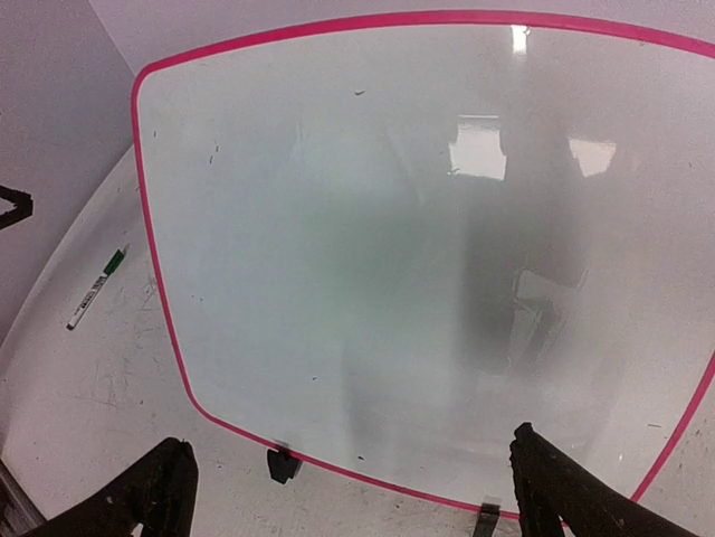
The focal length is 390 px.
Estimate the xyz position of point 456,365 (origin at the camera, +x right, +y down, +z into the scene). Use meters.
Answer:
(0.053, 0.048, 0.183)

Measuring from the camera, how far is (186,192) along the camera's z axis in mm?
214

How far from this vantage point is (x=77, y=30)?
548mm

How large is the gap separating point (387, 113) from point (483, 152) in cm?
4.3

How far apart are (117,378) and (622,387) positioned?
47.4 centimetres

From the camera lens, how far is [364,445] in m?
0.232

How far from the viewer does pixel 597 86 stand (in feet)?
0.367

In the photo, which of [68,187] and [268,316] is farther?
[68,187]

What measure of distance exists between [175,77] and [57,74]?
0.652 meters

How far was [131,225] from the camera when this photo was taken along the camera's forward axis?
0.546m

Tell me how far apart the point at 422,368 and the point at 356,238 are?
75mm

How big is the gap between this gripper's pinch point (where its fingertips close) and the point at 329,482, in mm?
218

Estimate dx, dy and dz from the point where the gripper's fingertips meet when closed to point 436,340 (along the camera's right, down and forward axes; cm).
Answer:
(4.0, -1.6, 8.9)

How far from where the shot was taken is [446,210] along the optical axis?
0.518 feet

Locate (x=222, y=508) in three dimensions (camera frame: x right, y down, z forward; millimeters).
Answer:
(-110, 209, 278)

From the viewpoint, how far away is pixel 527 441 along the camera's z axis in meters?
0.090

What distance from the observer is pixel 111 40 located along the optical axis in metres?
0.630

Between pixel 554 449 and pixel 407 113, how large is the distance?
0.431 feet

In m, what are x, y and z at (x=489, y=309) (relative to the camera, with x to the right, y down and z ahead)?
(0.063, 0.018, 0.165)

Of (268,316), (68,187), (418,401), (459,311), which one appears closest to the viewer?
(459,311)

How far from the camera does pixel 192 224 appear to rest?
22.1 centimetres

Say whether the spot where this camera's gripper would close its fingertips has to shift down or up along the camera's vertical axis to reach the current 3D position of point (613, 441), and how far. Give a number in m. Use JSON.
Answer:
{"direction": "down", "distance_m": 0.041}

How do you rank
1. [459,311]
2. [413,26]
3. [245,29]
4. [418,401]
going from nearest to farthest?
[413,26] < [459,311] < [418,401] < [245,29]

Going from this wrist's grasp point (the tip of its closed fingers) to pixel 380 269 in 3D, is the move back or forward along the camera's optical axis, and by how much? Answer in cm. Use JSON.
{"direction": "forward", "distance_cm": 8.7}

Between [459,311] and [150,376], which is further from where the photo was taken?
[150,376]

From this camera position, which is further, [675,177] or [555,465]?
[675,177]

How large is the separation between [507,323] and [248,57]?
0.175 meters
